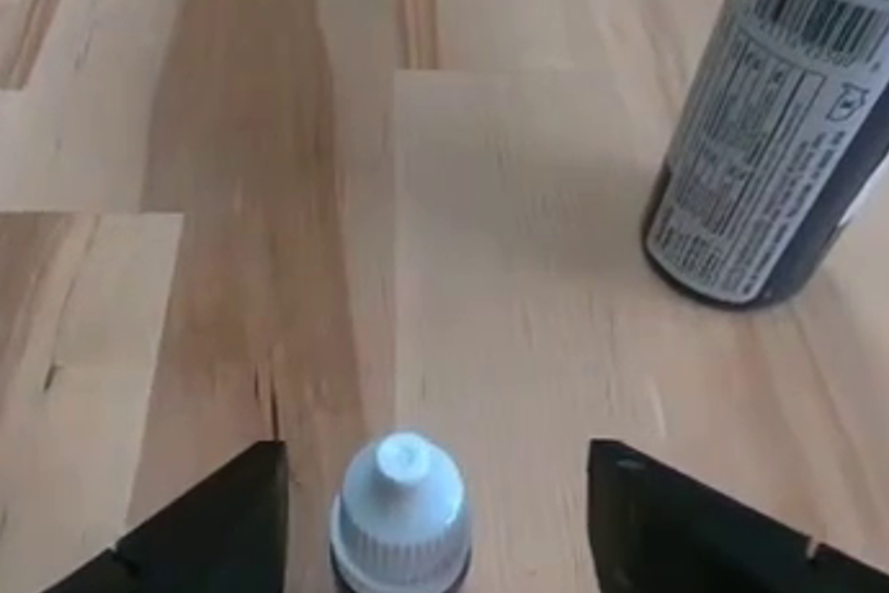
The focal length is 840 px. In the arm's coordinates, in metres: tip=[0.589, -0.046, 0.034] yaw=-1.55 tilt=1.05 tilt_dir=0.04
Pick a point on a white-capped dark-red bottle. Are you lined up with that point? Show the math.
White-capped dark-red bottle: pixel (398, 545)
Spot straight below the gripper: (437, 566)
Error right in the image ≈ -0.006 m
Error up in the image ≈ -0.016 m (as if seen from straight overhead; perspective puts the point's pixel above the landing spot)
Image right, in the arm's axes = (cos(yaw), sin(yaw)) = (cos(-1.55), sin(-1.55)) = (0.021, -1.000)
Image up, in the arm's axes = (-sin(yaw), cos(yaw)) = (1.000, 0.021)
Move = error right × image right + error up × image up = -0.006 × (0.021, -1.000) + (-0.016) × (1.000, 0.021) = (-0.016, 0.006) m
Target = tip + move = (0.589, -0.046) + (-0.016, 0.006) = (0.573, -0.040) m
Distance to move = √((-0.016)² + 0.006²) = 0.017 m
Lined up (within 0.02 m)? 0.017 < 0.02, so yes
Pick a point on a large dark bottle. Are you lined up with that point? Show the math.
Large dark bottle: pixel (836, 70)
Spot straight below the gripper: (437, 566)
Error right in the image ≈ 0.056 m
Error up in the image ≈ 0.048 m
Image right, in the arm's axes = (cos(yaw), sin(yaw)) = (cos(-1.55), sin(-1.55)) = (0.021, -1.000)
Image up, in the arm's axes = (-sin(yaw), cos(yaw)) = (1.000, 0.021)
Move = error right × image right + error up × image up = 0.056 × (0.021, -1.000) + 0.048 × (1.000, 0.021) = (0.049, -0.055) m
Target = tip + move = (0.589, -0.046) + (0.049, -0.055) = (0.638, -0.101) m
Distance to move = √(0.049² + (-0.055)²) = 0.074 m
Lined up (within 0.02 m)? 0.074 ≥ 0.02, so no
